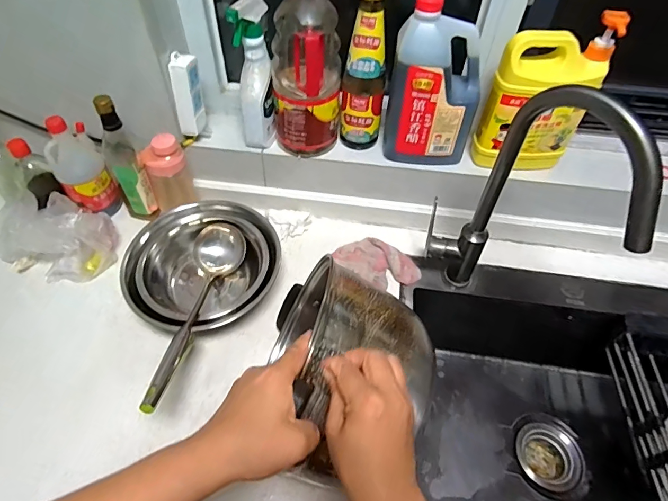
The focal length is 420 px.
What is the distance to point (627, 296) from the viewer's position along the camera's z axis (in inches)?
31.22

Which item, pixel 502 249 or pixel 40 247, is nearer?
pixel 40 247

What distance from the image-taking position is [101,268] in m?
0.71

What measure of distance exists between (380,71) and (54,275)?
0.64 m

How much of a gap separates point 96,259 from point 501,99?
702mm

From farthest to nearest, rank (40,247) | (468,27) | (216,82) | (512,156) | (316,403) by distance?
(216,82)
(40,247)
(468,27)
(512,156)
(316,403)

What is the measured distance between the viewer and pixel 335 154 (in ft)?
2.45

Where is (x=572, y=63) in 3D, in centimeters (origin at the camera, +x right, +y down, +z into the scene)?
(33.0, -26.2, 58.3)

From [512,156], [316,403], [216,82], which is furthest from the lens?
[216,82]

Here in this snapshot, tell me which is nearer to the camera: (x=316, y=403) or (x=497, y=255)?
(x=316, y=403)

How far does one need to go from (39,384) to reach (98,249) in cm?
21.9

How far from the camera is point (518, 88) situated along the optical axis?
23.83 inches

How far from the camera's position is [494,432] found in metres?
0.79

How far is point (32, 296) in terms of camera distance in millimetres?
682

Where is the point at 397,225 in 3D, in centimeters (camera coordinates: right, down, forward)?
(11.7, -5.0, 80.5)

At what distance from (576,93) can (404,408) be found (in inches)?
13.91

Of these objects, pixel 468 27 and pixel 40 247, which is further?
pixel 40 247

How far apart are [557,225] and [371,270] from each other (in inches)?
13.64

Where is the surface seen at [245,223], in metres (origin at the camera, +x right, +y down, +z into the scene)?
(-0.151, -0.048, 0.703)

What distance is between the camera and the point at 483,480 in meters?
0.76

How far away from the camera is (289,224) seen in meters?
0.78

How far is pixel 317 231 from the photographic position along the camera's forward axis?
0.80 m

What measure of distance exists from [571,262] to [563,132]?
253mm
